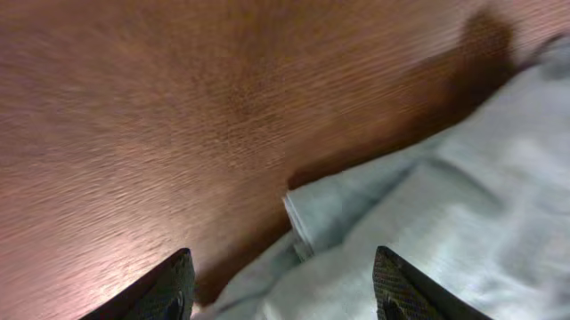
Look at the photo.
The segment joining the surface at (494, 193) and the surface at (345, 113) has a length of sixty-eight millimetres.
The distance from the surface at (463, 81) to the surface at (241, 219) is one hundred twenty-eight millimetres.
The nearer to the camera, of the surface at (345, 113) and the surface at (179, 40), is the surface at (179, 40).
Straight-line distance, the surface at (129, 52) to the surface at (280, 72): sixty millimetres.
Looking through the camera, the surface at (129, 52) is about one hundred twelve millimetres away.
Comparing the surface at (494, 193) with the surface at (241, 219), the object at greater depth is the surface at (241, 219).
